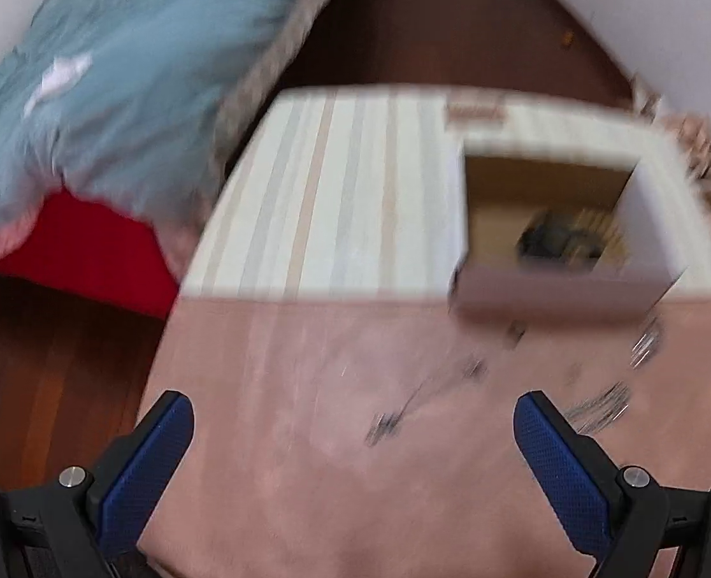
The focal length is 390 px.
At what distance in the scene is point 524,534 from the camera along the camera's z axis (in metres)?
0.218

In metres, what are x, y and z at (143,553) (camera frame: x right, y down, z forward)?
(-0.175, 0.221, 0.234)

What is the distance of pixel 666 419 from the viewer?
0.234m

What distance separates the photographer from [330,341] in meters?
0.314

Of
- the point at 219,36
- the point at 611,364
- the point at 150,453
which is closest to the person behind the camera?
the point at 150,453

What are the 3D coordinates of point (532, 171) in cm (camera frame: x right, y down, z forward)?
(15.8, -10.3, 31.1)

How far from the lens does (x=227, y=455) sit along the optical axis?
27.6cm

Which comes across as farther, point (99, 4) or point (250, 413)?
point (99, 4)

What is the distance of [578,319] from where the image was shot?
29.1 centimetres

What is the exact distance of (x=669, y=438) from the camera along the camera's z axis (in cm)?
22.5

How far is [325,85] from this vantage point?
1.297 metres

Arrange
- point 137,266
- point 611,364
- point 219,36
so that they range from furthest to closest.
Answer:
1. point 137,266
2. point 219,36
3. point 611,364

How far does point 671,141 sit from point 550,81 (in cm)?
102.0

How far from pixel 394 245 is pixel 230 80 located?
0.369 meters

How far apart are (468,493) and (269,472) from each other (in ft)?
0.480

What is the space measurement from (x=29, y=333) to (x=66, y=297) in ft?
0.633

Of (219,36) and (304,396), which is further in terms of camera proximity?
(219,36)

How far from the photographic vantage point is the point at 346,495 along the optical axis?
252mm

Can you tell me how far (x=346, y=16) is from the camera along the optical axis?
1639 millimetres

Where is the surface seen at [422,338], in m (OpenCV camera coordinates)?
(0.053, 0.039, 0.305)

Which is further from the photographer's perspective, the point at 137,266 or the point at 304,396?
the point at 137,266

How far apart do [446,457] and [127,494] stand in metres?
0.235

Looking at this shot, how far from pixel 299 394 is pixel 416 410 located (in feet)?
0.299
